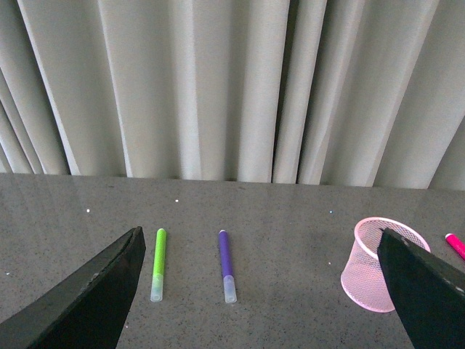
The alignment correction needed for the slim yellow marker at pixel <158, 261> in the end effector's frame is 12.0 cm left and 25.9 cm down.
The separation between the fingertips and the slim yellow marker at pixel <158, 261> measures 37.4 cm.
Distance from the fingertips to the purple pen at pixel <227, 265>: 35.7 cm.
